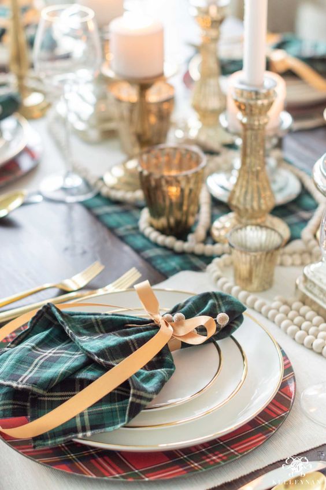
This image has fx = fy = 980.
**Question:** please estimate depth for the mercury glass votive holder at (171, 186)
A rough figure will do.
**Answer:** Depth: 1.2 m.

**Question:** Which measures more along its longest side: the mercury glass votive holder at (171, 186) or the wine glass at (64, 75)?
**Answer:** The wine glass comes out bigger.

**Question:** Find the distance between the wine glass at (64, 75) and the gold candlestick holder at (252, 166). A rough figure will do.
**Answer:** ~0.3 m

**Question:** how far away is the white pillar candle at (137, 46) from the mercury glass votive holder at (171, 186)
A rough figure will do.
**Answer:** Estimated: 0.2 m.

